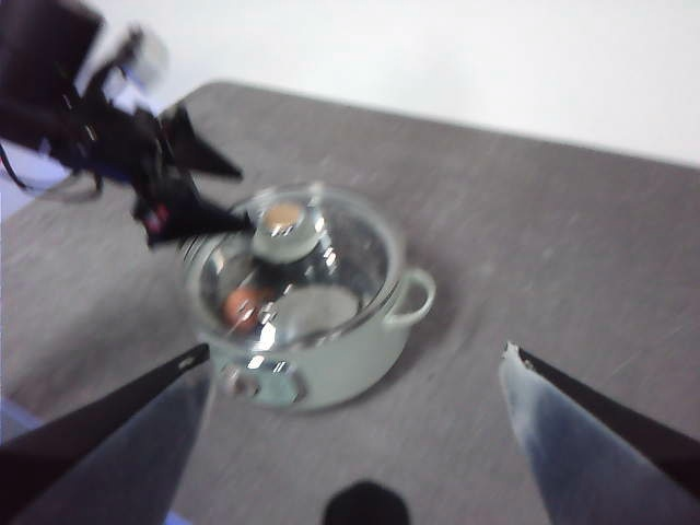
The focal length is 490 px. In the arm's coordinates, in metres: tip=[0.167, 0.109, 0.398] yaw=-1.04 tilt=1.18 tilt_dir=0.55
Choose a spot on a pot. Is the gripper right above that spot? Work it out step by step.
Pot: at (329, 372)
Going straight down, the gripper lands: below the image
Gap right in the image ≈ -0.039 m
Gap up in the image ≈ 0.190 m
Image right, in the arm's axes = (cos(yaw), sin(yaw)) = (cos(-1.04), sin(-1.04)) = (0.506, -0.862)
Image up, in the arm's axes = (-sin(yaw), cos(yaw)) = (0.862, 0.506)
Move = gap right × image right + gap up × image up = -0.039 × (0.506, -0.862) + 0.190 × (0.862, 0.506) = (0.144, 0.130) m
Target = tip + move = (0.167, 0.109) + (0.144, 0.130) = (0.311, 0.239) m
Distance to move = √(0.144² + 0.130²) = 0.194 m
Lined up (within 0.02 m)? 0.194 ≥ 0.02, so no
